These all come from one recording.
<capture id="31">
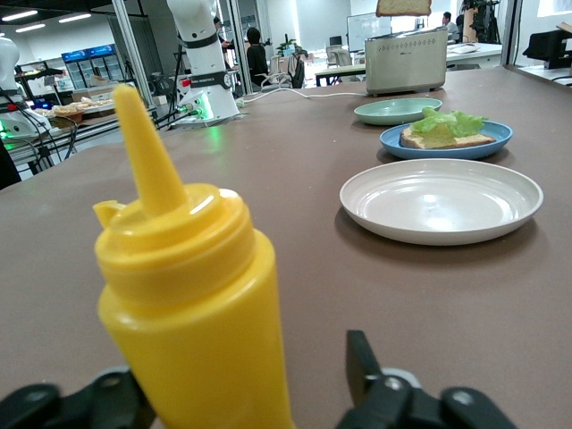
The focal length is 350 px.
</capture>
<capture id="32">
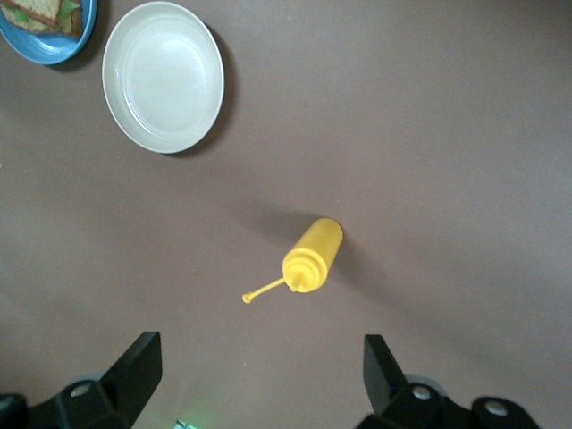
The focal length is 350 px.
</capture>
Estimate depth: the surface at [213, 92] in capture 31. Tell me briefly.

Close to 1094 millimeters.

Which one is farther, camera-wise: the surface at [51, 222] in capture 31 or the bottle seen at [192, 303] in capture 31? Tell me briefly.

The surface at [51, 222] in capture 31.

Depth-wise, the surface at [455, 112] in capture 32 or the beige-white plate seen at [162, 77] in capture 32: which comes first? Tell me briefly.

The surface at [455, 112] in capture 32 is in front.

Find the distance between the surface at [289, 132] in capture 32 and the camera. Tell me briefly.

468 millimeters or so.

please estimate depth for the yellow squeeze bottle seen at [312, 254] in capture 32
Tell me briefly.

Maybe 350 millimeters.

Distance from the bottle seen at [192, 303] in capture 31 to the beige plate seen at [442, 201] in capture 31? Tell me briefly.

Estimated: 366 millimeters.

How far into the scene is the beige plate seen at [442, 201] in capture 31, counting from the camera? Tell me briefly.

Its depth is about 389 millimeters.

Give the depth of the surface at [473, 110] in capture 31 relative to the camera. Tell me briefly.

The surface at [473, 110] in capture 31 sits about 792 millimeters away.

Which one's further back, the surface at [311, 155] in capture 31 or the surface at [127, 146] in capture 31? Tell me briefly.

I'd go with the surface at [311, 155] in capture 31.

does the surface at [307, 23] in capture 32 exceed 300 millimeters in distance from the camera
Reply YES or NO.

YES

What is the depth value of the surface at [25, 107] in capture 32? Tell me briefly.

Its depth is about 598 millimeters.

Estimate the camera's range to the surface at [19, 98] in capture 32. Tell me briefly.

Its depth is about 597 millimeters.

